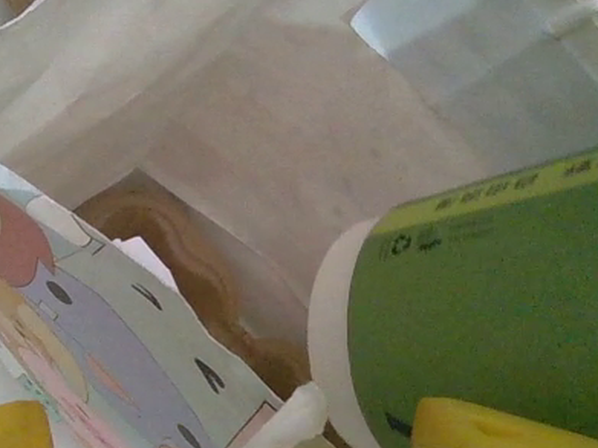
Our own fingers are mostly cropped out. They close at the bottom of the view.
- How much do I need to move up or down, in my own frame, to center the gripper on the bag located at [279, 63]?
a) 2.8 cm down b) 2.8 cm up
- b
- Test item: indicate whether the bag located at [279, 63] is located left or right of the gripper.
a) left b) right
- b
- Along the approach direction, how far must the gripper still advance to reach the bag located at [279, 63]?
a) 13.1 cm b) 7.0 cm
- a
